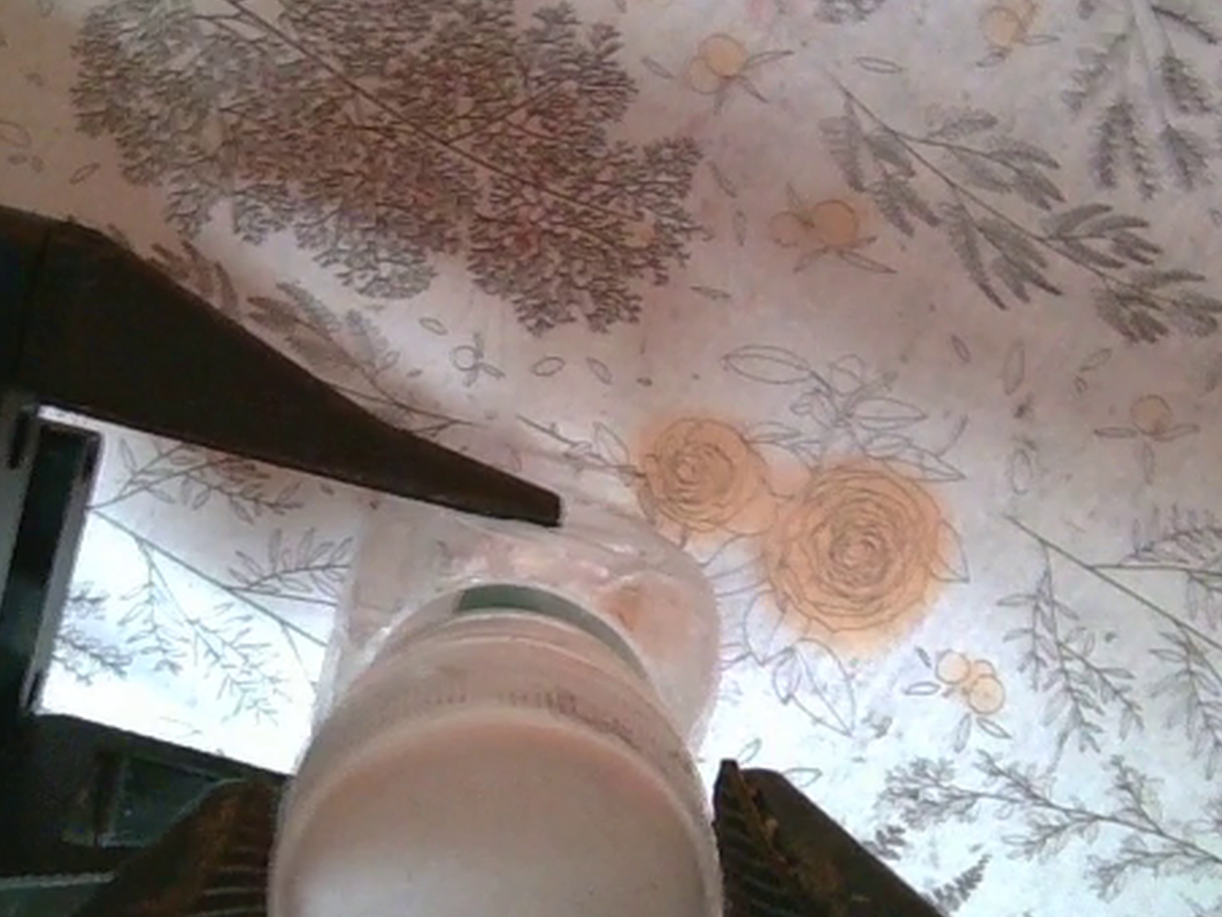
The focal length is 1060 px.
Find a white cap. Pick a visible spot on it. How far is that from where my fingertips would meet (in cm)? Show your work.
Where the fingertips would meet: pixel (499, 827), depth ≈ 9.6 cm
White cap: pixel (498, 902), depth ≈ 8.7 cm
Ahead = object depth - fingertip depth = 8.7 - 9.6 = -0.9 cm
Right of the fingertips ≈ 0.0 cm
Down from the fingertips ≈ 0.3 cm
Total distance = sqrt(ahead^2 + right^2 + down^2) = sqrt((-0.9)^2 + 0.0^2 + 0.3^2) = 0.9 cm
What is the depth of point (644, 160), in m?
0.250
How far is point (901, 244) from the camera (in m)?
0.249
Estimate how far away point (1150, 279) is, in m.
0.248
